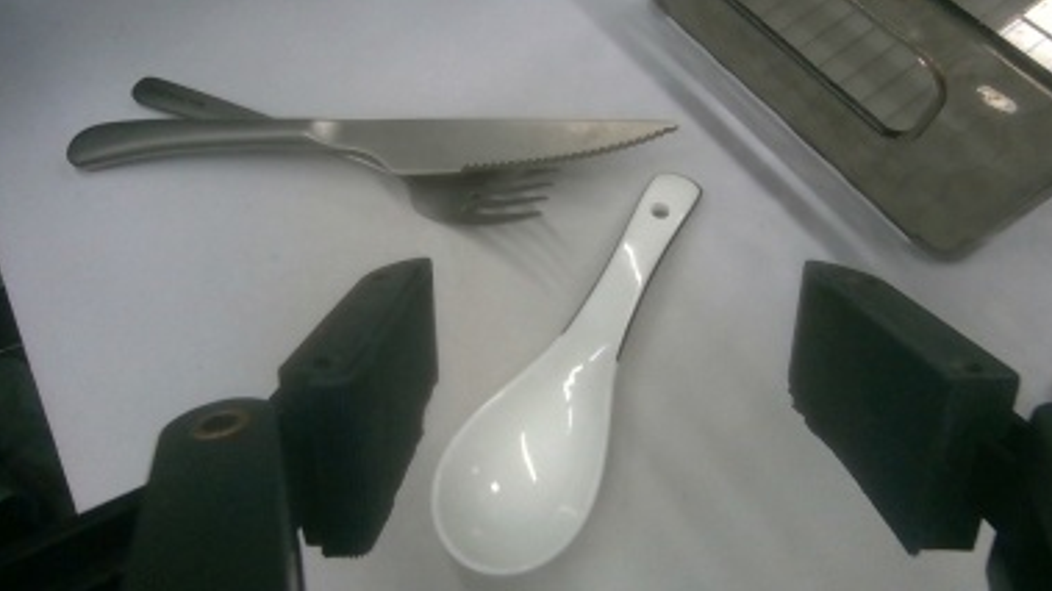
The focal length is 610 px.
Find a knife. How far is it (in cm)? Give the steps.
Pixel: (398, 145)
Endpoints: (371, 120), (371, 165)
Span in the image = 165 - 120 = 45 px
Physical span ~ 1.6 cm
Distance = focal length * physical span / span in the image = 610 * 1.6 / 45 = 21.7 cm
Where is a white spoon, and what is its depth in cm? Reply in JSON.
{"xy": [517, 478], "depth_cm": 16.3}
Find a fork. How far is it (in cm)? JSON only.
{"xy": [492, 195], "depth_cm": 21.1}
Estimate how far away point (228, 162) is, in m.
0.230
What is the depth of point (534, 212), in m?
0.210
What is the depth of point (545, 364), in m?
0.178
